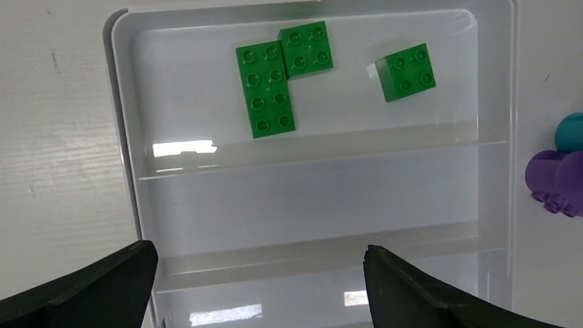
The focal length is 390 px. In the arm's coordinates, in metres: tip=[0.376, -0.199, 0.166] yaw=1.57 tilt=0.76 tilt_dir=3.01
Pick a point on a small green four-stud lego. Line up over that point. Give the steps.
Small green four-stud lego: at (305, 44)
Going straight down, the gripper lands at: (240, 206)
Error right in the image ≈ 0.043 m
Error up in the image ≈ 0.115 m
Image right, in the arm's axes = (cos(yaw), sin(yaw)) = (cos(1.57), sin(1.57)) = (0.001, 1.000)
Image up, in the arm's axes = (-sin(yaw), cos(yaw)) = (-1.000, 0.001)
Move = error right × image right + error up × image up = 0.043 × (0.001, 1.000) + 0.115 × (-1.000, 0.001) = (-0.115, 0.043) m
Target = tip + move = (0.376, -0.199) + (-0.115, 0.043) = (0.261, -0.156) m
Length of the move = √((-0.115)² + 0.043²) = 0.123 m
Lined up to begin with (within 0.02 m)? 0.123 ≥ 0.02, so no
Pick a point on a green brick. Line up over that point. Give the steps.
Green brick: at (405, 70)
Going straight down, the gripper lands at: (240, 206)
Error right in the image ≈ 0.115 m
Error up in the image ≈ 0.100 m
Image right, in the arm's axes = (cos(yaw), sin(yaw)) = (cos(1.57), sin(1.57)) = (0.001, 1.000)
Image up, in the arm's axes = (-sin(yaw), cos(yaw)) = (-1.000, 0.001)
Move = error right × image right + error up × image up = 0.115 × (0.001, 1.000) + 0.100 × (-1.000, 0.001) = (-0.100, 0.115) m
Target = tip + move = (0.376, -0.199) + (-0.100, 0.115) = (0.276, -0.084) m
Length of the move = √((-0.100)² + 0.115²) = 0.152 m
Lined up to begin with (within 0.02 m)? 0.152 ≥ 0.02, so no
